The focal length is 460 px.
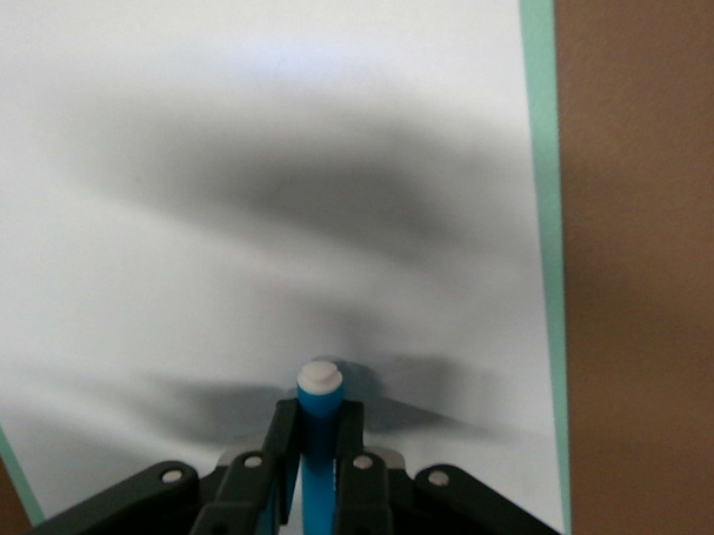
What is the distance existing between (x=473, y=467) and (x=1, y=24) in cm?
21.7

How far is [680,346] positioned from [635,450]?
4.5 cm

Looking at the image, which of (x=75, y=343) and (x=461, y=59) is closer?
(x=461, y=59)

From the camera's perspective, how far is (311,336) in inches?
6.35

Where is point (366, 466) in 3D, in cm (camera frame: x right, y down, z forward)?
(0.2, 5.1, 11.6)

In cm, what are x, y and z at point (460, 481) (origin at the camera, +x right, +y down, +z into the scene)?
(2.5, 5.1, 10.9)

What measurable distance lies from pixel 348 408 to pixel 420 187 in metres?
0.08

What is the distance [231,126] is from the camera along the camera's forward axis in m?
0.14

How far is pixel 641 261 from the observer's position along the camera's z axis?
0.501 feet

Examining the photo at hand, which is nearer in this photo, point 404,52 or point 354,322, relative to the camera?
point 404,52

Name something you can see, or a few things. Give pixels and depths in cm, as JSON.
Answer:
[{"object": "blue marker", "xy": [318, 445], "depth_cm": 15.1}]

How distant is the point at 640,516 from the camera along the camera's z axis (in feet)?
0.60

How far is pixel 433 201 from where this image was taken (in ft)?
0.48

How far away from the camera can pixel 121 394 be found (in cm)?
17.0

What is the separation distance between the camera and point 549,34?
0.13 meters

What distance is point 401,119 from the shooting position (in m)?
0.14

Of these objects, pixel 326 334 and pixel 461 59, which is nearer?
pixel 461 59
